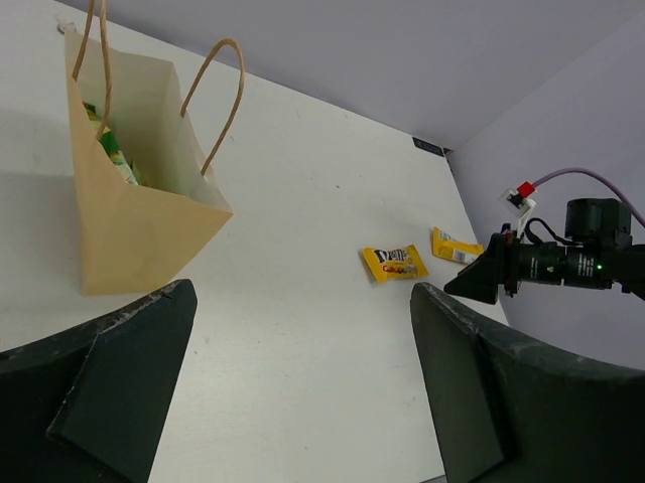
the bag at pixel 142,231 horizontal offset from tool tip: Left: 13.8 centimetres
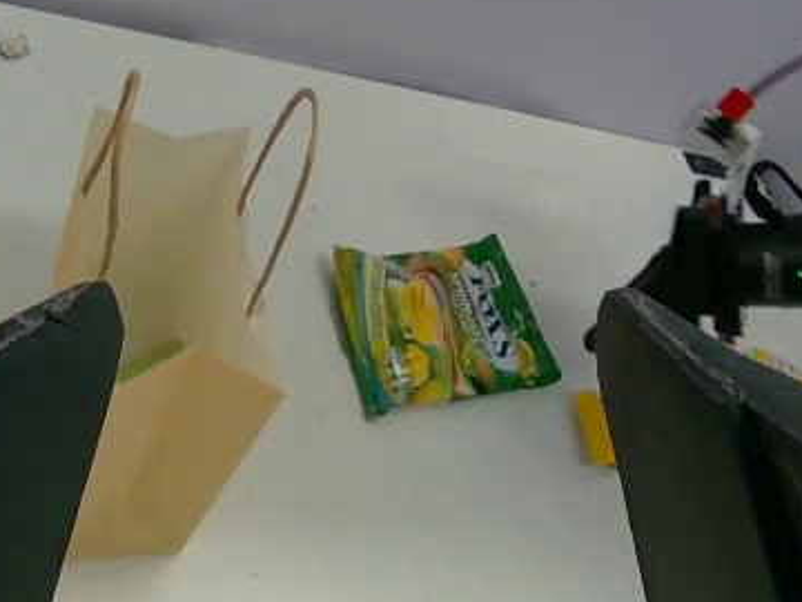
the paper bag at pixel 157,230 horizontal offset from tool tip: Left: 11.2 centimetres
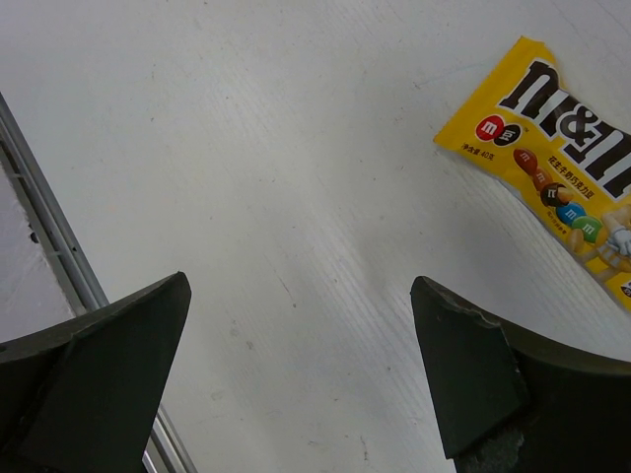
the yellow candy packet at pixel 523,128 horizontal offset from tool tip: Right: 10.4 centimetres
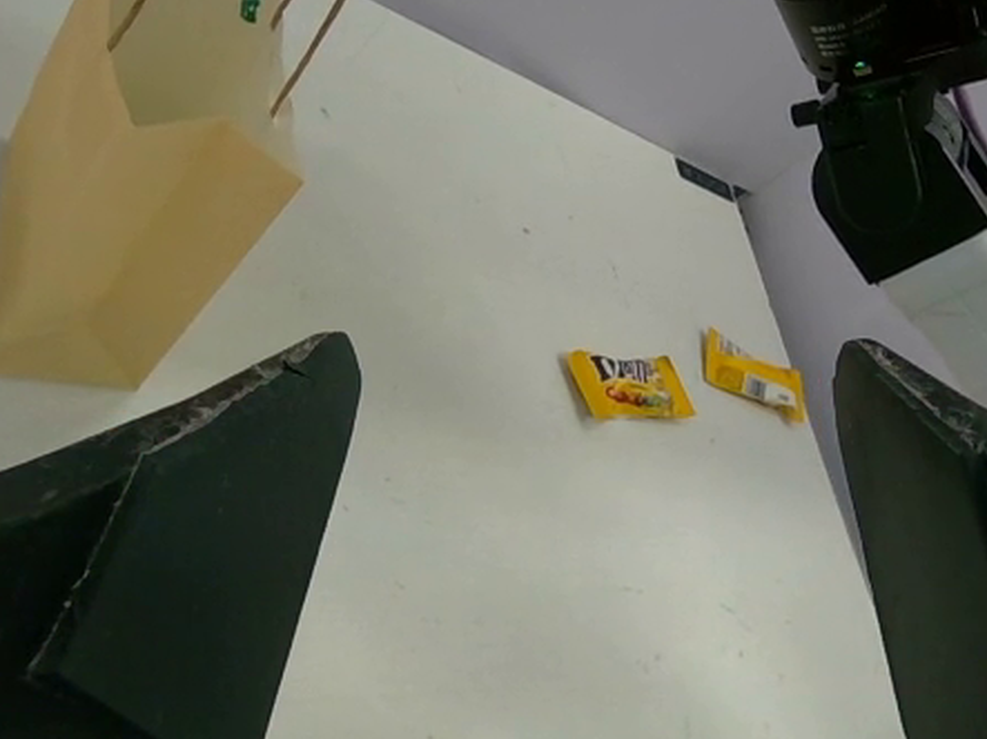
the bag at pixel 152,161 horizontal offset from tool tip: Left: 18.2 centimetres
